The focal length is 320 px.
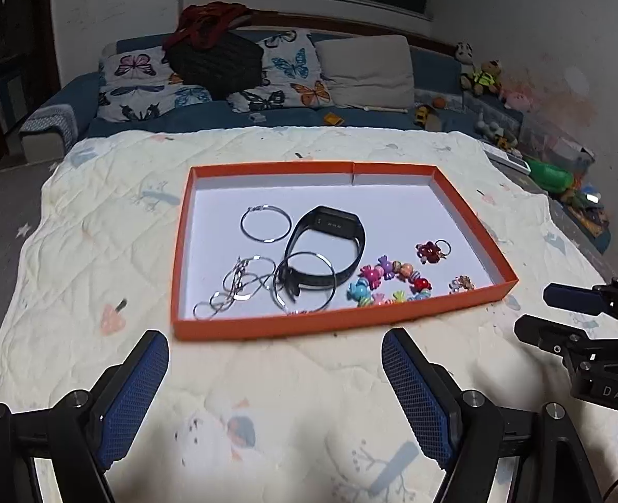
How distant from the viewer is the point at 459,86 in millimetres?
1934

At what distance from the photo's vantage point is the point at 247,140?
0.422 meters

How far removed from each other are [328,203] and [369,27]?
7.190 feet

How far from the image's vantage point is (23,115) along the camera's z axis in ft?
6.518

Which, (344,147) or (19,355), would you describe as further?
(344,147)

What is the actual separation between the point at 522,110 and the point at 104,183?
2.184 meters

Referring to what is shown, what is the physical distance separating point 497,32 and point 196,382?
262.0 centimetres

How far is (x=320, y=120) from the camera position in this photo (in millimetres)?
1402

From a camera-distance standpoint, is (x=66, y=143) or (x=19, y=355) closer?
(x=19, y=355)

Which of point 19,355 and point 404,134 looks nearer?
point 19,355

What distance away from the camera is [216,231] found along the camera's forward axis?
0.294 metres

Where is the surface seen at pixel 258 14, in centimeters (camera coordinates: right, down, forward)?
(-26.9, -146.1, 156.5)

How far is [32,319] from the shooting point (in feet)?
0.606

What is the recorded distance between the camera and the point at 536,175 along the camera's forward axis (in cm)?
120.3

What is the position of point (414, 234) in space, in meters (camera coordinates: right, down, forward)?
(0.111, -0.017, 0.324)

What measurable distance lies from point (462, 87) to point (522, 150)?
0.741 meters

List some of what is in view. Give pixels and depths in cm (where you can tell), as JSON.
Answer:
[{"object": "orange tray", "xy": [346, 321], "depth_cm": 22.8}, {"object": "hoop earring", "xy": [246, 223]}, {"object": "cream quilt", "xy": [75, 257], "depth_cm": 23.9}, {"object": "black wristband", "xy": [329, 217], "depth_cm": 29.7}, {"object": "blue sofa", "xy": [189, 121], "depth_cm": 122.2}, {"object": "red charm", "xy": [427, 249], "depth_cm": 30.2}]

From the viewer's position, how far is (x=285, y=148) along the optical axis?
0.422m
